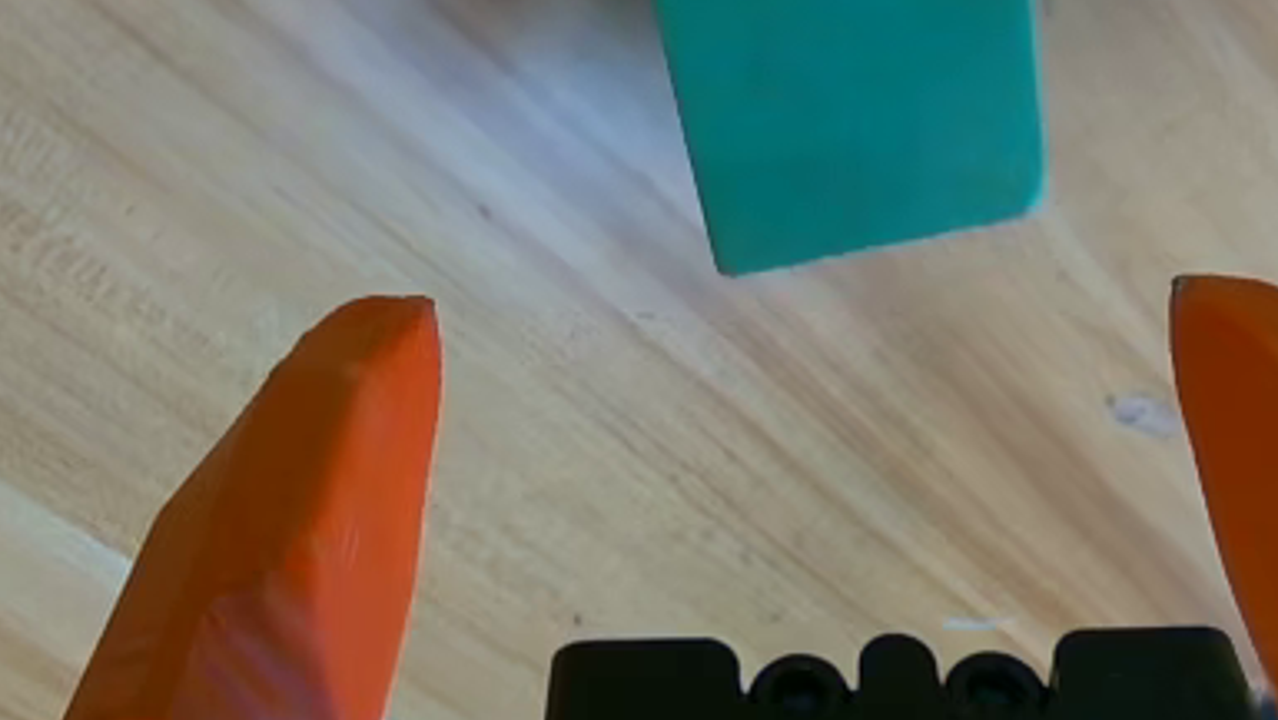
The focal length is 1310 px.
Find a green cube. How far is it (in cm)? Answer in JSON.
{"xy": [841, 38], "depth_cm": 14.2}
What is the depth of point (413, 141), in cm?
18.9
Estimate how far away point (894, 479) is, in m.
0.225
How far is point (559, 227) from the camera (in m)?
0.197
